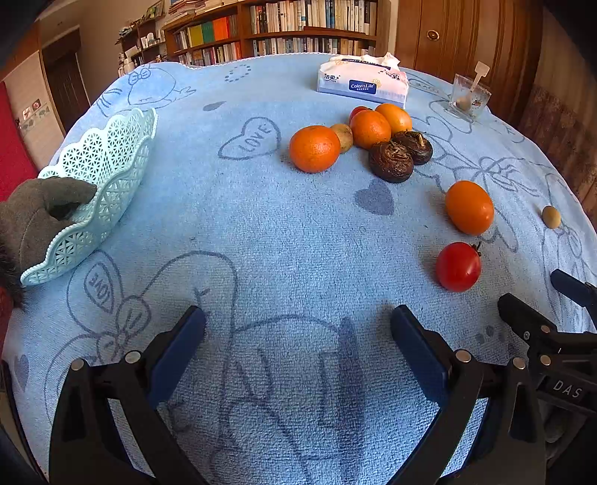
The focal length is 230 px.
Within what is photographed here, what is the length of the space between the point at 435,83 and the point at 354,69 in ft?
0.963

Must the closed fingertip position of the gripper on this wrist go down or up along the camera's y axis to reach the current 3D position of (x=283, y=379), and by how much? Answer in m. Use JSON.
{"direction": "down", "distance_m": 0.025}

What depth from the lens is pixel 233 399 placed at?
8.3cm

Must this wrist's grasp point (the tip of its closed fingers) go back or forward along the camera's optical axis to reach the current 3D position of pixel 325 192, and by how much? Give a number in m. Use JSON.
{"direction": "forward", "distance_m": 0.029}

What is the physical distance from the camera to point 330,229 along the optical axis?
0.140 meters

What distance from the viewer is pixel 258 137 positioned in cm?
20.3

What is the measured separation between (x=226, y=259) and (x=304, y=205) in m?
0.062

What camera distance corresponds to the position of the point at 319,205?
15.2 centimetres

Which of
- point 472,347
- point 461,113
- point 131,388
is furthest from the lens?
point 461,113

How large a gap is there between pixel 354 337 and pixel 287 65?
1.524 ft

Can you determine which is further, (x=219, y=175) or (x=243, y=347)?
(x=219, y=175)

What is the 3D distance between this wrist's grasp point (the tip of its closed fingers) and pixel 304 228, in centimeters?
4.6

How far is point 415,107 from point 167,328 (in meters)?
0.378

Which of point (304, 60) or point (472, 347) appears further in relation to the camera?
point (304, 60)

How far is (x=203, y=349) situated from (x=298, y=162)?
0.136 meters

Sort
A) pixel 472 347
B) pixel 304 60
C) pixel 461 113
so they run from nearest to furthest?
1. pixel 472 347
2. pixel 461 113
3. pixel 304 60

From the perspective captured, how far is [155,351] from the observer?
0.219 feet

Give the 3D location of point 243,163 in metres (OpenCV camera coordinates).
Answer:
(-0.044, -0.068, 0.180)

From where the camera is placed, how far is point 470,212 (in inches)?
4.78

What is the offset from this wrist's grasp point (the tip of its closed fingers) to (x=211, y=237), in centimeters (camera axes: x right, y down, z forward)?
(-5.3, -3.9, 0.7)

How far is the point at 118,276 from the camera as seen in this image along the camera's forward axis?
0.120m

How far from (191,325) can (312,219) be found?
0.095 m

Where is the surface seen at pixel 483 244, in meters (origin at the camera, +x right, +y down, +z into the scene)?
(0.141, 0.000, 0.131)

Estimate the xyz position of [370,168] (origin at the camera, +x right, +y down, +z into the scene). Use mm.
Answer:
(61, -63, 176)

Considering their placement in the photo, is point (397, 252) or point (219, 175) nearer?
point (397, 252)

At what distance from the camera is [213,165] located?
0.590 ft

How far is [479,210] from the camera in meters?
0.117
